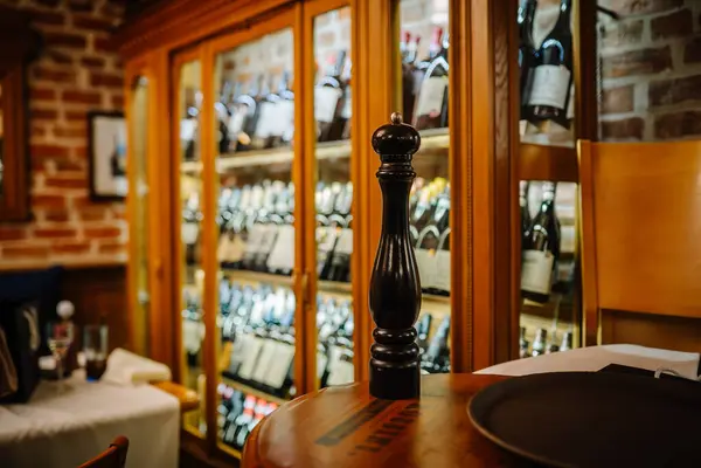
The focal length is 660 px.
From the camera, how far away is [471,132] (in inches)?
69.3

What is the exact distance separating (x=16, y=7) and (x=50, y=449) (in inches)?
102

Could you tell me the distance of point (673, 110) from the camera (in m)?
2.03

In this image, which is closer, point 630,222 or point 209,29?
point 630,222

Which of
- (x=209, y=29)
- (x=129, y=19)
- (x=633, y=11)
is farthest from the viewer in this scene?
(x=129, y=19)

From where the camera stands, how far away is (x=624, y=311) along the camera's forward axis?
1783 millimetres

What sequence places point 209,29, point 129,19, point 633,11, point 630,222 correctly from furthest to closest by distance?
1. point 129,19
2. point 209,29
3. point 633,11
4. point 630,222

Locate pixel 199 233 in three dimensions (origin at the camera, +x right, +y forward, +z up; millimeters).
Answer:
(-725, 3162, 3)

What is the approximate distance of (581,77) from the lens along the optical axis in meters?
2.10

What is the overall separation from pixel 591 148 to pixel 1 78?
117 inches

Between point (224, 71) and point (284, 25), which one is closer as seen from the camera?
point (284, 25)

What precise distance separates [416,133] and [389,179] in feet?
0.29

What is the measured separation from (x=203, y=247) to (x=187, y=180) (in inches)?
17.1

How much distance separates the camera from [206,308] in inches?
113

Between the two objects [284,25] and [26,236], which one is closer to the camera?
[284,25]

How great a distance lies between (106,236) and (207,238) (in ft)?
3.71

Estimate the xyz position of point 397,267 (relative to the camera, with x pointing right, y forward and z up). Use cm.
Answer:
(8, 107, -5)

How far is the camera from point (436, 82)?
201 cm

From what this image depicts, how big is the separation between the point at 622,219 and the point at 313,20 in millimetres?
1259

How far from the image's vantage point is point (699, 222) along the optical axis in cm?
159

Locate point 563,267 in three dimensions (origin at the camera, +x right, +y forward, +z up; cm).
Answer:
(65, 202, -10)

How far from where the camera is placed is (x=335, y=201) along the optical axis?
2.38 metres

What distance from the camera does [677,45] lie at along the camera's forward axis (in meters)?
2.03
